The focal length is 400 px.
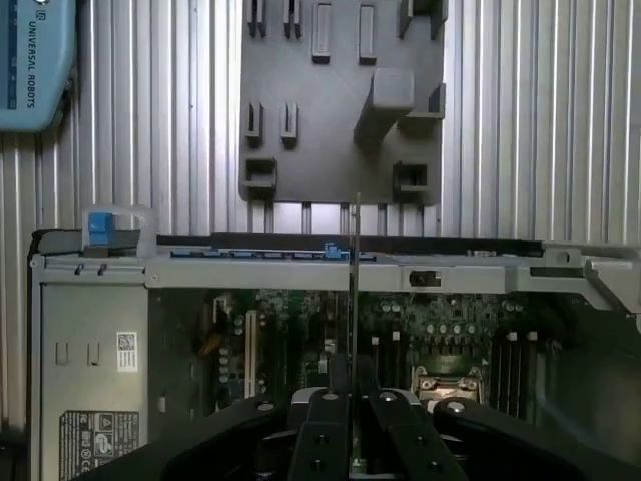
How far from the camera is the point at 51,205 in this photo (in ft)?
1.313

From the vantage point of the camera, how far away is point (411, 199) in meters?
0.410

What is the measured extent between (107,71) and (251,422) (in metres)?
0.426

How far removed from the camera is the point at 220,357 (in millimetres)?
390

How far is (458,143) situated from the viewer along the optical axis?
412mm

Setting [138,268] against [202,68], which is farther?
[202,68]

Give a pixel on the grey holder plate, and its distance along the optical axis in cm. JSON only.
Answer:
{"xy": [330, 150], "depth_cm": 40.5}

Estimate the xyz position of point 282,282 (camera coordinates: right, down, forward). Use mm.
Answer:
(-23, 23, 242)

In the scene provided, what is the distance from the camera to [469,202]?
412 mm

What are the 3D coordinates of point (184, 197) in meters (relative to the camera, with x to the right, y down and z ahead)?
(-0.139, -0.049, 0.405)

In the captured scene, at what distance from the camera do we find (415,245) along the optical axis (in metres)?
0.398

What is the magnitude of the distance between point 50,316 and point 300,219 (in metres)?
0.236

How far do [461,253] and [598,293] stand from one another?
14.2cm

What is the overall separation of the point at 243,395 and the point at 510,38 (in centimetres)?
45.9

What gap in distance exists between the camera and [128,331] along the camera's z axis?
0.244 meters

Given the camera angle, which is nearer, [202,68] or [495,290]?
[495,290]

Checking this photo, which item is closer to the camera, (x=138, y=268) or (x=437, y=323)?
(x=138, y=268)

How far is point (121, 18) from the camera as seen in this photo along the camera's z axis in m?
0.399
